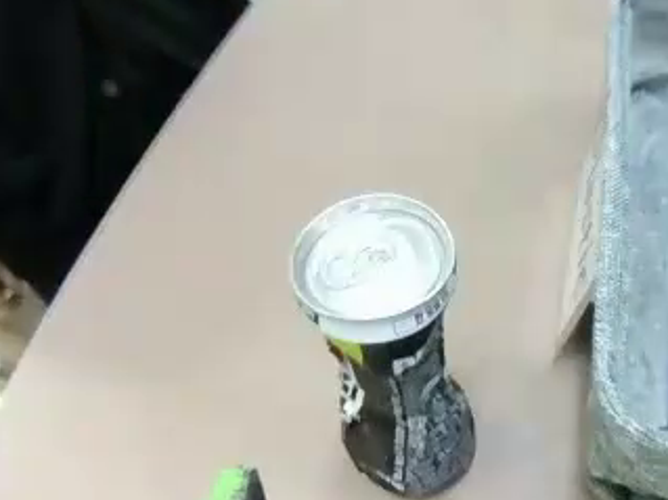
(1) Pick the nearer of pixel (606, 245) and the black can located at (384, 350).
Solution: The black can located at (384, 350) is the nearer one.
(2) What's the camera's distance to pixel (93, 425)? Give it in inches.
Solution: Close to 14.9in.
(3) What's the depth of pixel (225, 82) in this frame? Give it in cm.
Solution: I'd estimate 55.1cm.
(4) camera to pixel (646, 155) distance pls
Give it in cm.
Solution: Roughly 39.8cm from the viewpoint.
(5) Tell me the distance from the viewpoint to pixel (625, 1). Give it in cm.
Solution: Maybe 38.0cm.
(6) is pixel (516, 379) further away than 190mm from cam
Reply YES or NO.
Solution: YES
